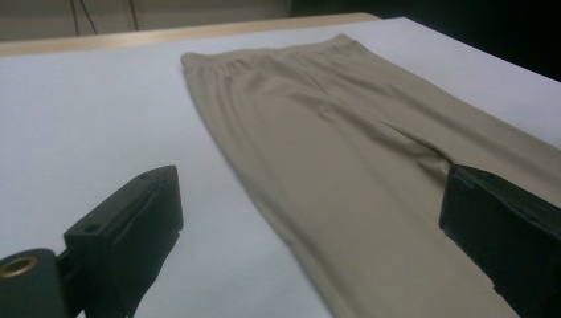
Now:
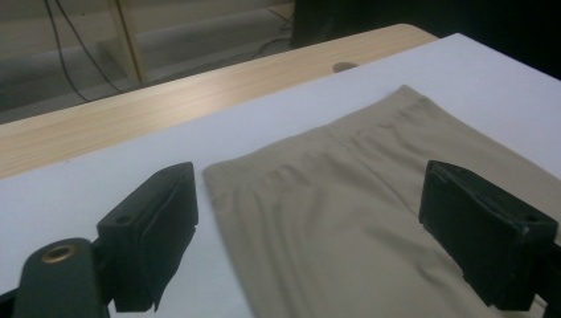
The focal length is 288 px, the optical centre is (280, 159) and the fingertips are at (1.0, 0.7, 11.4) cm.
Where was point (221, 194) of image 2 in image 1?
[191, 66]
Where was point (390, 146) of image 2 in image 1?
[320, 62]
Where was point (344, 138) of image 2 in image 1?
[286, 54]
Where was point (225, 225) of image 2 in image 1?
[191, 82]
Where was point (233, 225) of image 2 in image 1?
[196, 82]
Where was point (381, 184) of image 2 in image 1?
[305, 76]
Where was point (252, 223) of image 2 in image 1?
[209, 81]
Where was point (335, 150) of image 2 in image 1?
[277, 58]
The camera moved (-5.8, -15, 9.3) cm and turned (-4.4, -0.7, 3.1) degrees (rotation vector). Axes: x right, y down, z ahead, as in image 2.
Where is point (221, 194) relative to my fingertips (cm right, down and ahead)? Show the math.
Same point in image 1: (191, 66)
Lens distortion: small
Without the rotation = (191, 66) rotated by (4.4, 0.7, -3.1) degrees = (187, 46)
Disparity in y = 46 − 194 = -148 px
Pixels from centre = 46 − 159 = -113 px
Depth = (focal length × move down − pixels from centre × move ahead) / disparity = (288 × (-15) − (-113) × 9.3) / (-148) = (-4320 − (-1050.9)) / (-148) = -3269.1 / (-148) = 22.1 cm
Right of the camera = (x − centre x) × depth / focal length = (221 − 280) × 22.1 / 288 = -4.5 cm
Down from the camera = (y − centre y) × depth / focal length = (194 − 159) × 22.1 / 288 = 2.7 cm
Offset = (right, down, depth) − fingertips = (-4.5, 2.7, 22.1) − (1.0, 0.7, 11.4) = (-5.5, 2.0, 10.7) cm
Between the fingers? no
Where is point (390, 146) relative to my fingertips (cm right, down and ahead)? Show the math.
Same point in image 1: (320, 62)
Lens distortion: small
Without the rotation = (320, 62) rotated by (4.4, 0.7, -3.1) degrees = (319, 34)
Disparity in y = 34 − 146 = -112 px
Pixels from centre = 34 − 159 = -125 px
Depth = (focal length × move down − pixels from centre × move ahead) / disparity = (288 × (-15) − (-125) × 9.3) / (-112) = (-4320 − (-1162.5)) / (-112) = -3157.5 / (-112) = 28.2 cm
Right of the camera = (x − centre x) × depth / focal length = (390 − 280) × 28.2 / 288 = 10.8 cm
Down from the camera = (y − centre y) × depth / focal length = (146 − 159) × 28.2 / 288 = -1.3 cm
Offset = (right, down, depth) − fingertips = (10.8, -1.3, 28.2) − (1.0, 0.7, 11.4) = (9.8, -2.0, 16.8) cm
Between the fingers? no
